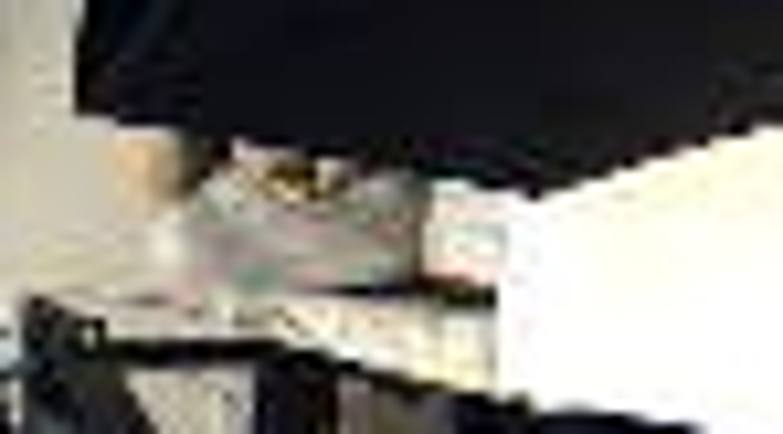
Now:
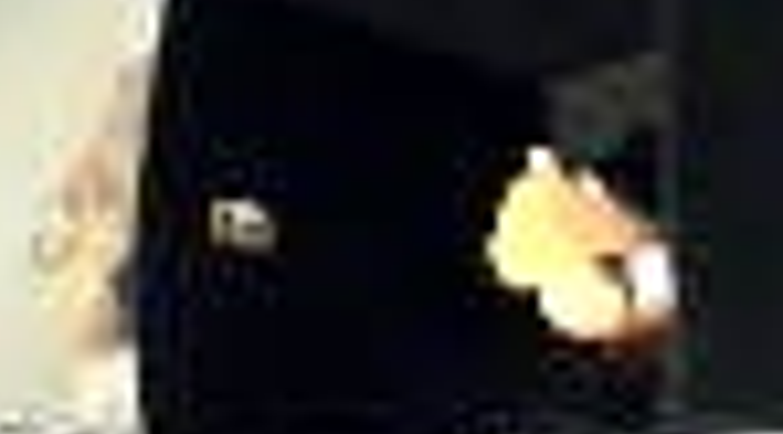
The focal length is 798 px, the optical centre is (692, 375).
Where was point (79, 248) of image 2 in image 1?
hidden
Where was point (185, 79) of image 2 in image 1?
out of view
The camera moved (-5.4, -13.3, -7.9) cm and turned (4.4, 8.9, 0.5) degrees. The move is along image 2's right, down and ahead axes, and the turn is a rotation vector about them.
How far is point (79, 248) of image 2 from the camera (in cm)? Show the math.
Same point in image 1: hidden, so can't triangulate
Depth ≈ 81.7 cm
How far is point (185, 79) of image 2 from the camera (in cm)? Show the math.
Same point in image 1: out of view, so can't triangulate
Depth ≈ 35.6 cm
